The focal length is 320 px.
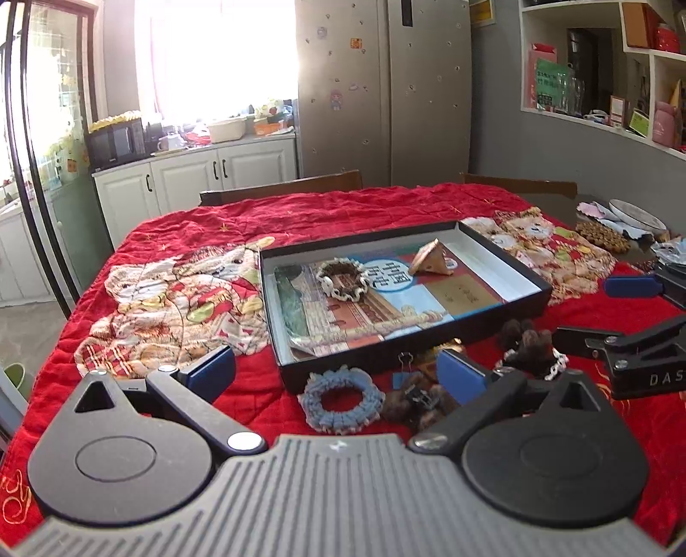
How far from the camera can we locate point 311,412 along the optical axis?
9.35 inches

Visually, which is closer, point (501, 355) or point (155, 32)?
point (501, 355)

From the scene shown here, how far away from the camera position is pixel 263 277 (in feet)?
1.352

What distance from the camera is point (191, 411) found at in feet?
0.232

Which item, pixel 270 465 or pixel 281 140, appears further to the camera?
pixel 281 140

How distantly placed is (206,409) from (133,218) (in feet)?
7.104

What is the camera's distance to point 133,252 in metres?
0.519

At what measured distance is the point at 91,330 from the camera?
323mm

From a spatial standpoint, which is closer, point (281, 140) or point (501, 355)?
point (501, 355)

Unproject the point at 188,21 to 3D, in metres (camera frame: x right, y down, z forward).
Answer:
(-1.075, -1.782, 1.543)

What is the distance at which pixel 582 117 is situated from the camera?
0.892m

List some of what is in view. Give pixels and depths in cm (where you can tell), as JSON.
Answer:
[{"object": "tan pyramid packet", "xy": [431, 259], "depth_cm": 40.5}, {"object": "brown-and-white scrunchie", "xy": [343, 279], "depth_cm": 41.4}, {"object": "blue scrunchie", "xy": [341, 399], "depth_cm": 25.7}, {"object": "small binder clip", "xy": [403, 362], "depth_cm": 27.4}, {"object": "red patterned cloth", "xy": [180, 300], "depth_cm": 39.3}, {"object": "plate", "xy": [637, 214]}]

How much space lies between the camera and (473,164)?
5.380 feet

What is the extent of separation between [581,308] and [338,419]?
0.348 meters

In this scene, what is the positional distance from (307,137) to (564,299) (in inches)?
52.41

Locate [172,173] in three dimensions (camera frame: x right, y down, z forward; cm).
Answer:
(-101.3, -59.9, 167.5)

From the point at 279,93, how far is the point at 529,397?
228.4cm

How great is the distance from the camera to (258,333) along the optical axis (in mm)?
339
